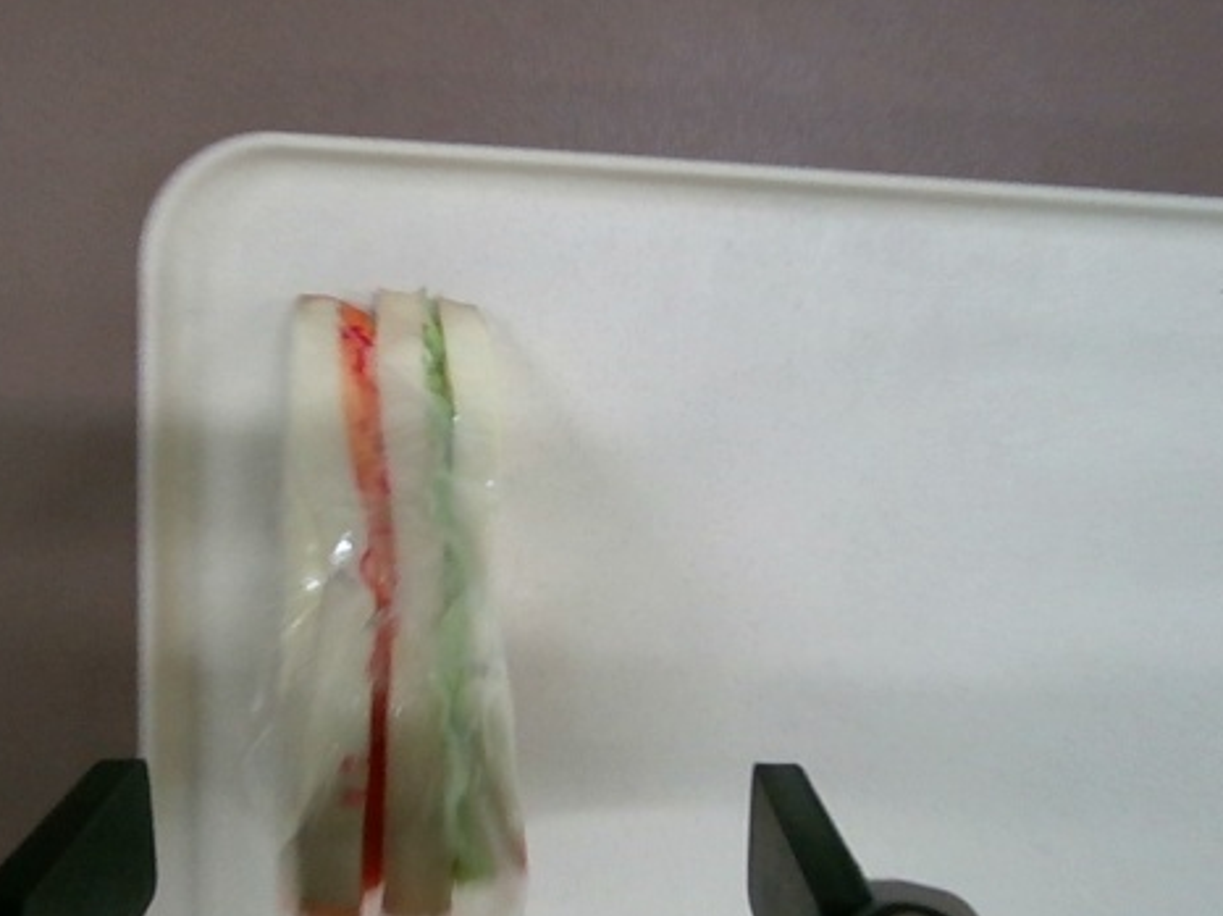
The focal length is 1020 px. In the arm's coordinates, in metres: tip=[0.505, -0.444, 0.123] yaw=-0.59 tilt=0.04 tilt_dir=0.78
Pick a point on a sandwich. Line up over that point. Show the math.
Sandwich: at (400, 610)
Where the gripper would land: (474, 665)
Gap right in the picture ≈ -0.016 m
Gap up in the picture ≈ 0.011 m
Picture right, in the arm's axes = (cos(yaw), sin(yaw)) = (cos(-0.59), sin(-0.59)) = (0.831, -0.556)
Picture up, in the arm's axes = (-sin(yaw), cos(yaw)) = (0.556, 0.831)
Move = gap right × picture right + gap up × picture up = -0.016 × (0.831, -0.556) + 0.011 × (0.556, 0.831) = (-0.007, 0.018) m
Goal = tip + move = (0.505, -0.444) + (-0.007, 0.018) = (0.498, -0.426) m
Length of the move = √((-0.007)² + 0.018²) = 0.019 m
Lined up already (within 0.02 m)? 0.019 < 0.02, so yes
